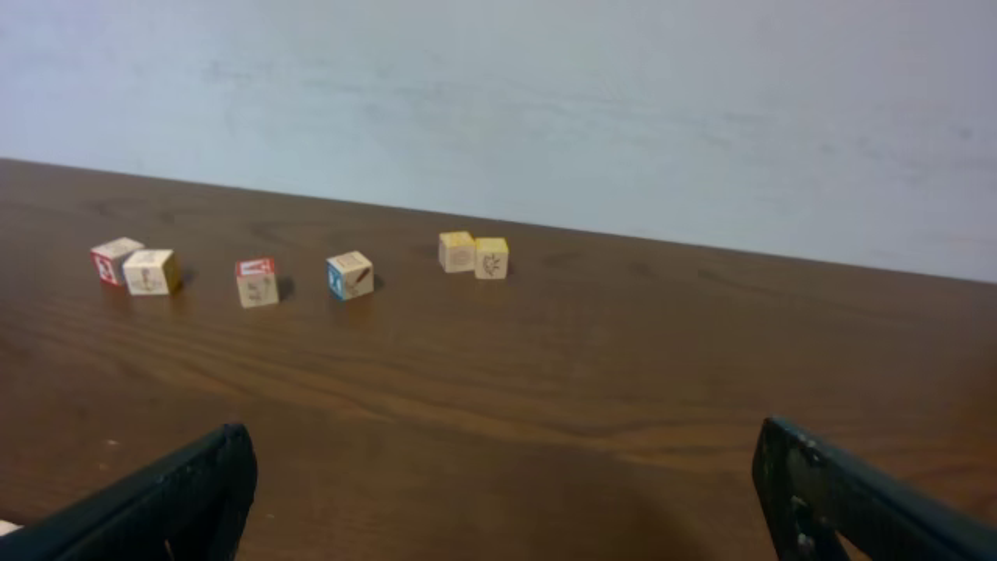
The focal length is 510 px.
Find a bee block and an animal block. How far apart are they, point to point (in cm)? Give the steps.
Bee block: pixel (254, 271), depth ~ 41.3 cm
Animal block: pixel (351, 267), depth ~ 43.1 cm
Gap across the image ~ 7.5 cm
Depth gap = 43.1 - 41.3 = 1.8 cm
Straight-line distance = sqrt(gap across the image**2 + depth gap**2) = sqrt(7.5**2 + 1.8**2) = 7.7 cm
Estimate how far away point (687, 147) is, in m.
0.540
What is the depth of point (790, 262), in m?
0.566
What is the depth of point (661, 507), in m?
0.281
